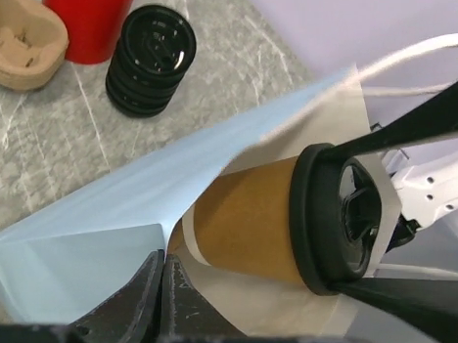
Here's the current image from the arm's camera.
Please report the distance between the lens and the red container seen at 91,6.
Approximately 43.1 cm.
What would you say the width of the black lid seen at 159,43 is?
Approximately 8.9 cm.
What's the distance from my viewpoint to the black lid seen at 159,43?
Approximately 45.7 cm.
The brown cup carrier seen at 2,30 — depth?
Approximately 45.2 cm.
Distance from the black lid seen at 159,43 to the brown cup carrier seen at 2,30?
Approximately 18.7 cm.
